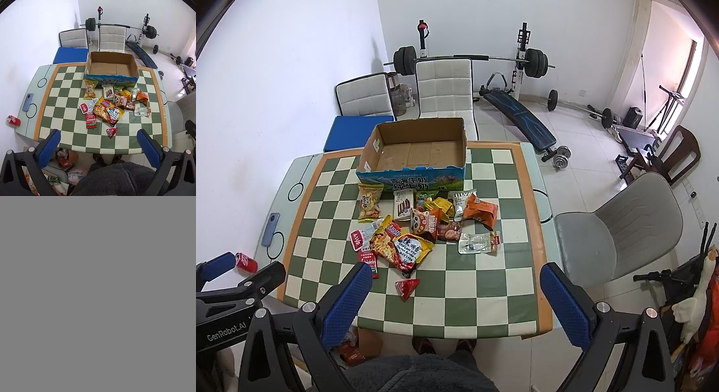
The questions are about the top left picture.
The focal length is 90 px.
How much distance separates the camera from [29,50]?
55.3 cm

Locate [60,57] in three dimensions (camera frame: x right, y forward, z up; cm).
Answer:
(-46.8, 101.5, 51.4)

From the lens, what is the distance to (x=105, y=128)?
0.471m

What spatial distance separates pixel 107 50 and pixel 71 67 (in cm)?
81.8

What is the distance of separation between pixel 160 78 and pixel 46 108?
1.817 metres

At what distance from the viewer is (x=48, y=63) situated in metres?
0.904

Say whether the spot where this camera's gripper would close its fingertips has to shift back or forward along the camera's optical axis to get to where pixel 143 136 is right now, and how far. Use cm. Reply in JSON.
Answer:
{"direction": "back", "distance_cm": 4.1}

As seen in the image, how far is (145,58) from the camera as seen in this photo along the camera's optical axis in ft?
5.166

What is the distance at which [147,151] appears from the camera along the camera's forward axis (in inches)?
2.98

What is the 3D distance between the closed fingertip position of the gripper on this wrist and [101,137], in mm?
359

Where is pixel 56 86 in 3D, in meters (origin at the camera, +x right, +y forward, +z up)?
(-0.300, 0.614, 0.085)

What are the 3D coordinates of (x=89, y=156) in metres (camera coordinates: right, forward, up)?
(-0.105, 0.947, -0.697)

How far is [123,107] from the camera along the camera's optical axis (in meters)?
0.488

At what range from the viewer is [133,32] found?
64.54 inches

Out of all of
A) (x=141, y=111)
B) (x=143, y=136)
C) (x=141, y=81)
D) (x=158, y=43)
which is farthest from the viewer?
(x=158, y=43)

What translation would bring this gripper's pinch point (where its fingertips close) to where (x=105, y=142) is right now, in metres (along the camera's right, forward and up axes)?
(0.035, 0.307, -0.184)

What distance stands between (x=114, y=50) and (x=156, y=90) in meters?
0.992

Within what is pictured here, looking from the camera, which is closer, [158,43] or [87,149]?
[87,149]

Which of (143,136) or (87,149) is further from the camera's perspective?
(87,149)

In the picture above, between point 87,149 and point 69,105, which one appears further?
point 69,105

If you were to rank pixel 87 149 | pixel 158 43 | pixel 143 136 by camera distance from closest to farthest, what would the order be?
pixel 143 136 → pixel 87 149 → pixel 158 43

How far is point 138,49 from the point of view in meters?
1.659

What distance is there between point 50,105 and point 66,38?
972 mm

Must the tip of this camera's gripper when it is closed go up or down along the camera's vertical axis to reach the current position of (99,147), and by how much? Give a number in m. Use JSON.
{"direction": "down", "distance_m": 0.207}

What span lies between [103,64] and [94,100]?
32.2cm

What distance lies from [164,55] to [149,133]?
267.4cm

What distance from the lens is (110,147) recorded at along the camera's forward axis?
1.382ft
